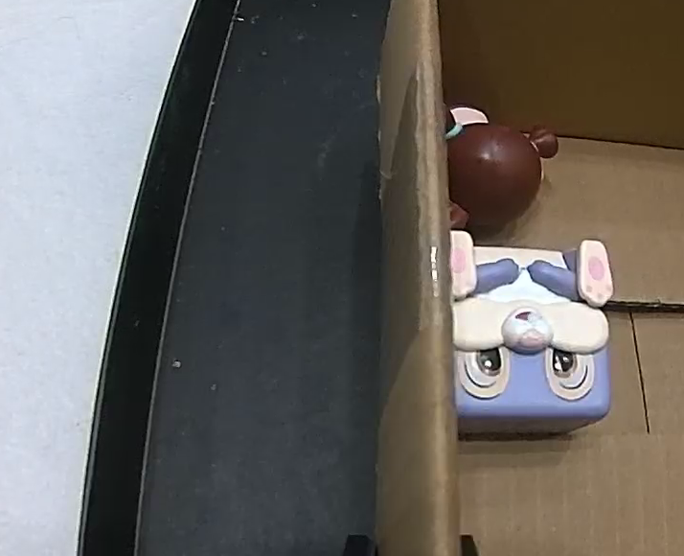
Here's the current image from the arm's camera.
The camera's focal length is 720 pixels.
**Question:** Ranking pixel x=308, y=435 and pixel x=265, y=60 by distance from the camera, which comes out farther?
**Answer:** pixel x=265, y=60

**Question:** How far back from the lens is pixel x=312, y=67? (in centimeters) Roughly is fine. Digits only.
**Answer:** 27

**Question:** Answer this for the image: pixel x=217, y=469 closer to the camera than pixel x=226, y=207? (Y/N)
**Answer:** Y.

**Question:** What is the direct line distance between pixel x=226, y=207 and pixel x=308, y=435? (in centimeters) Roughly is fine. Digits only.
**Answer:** 8

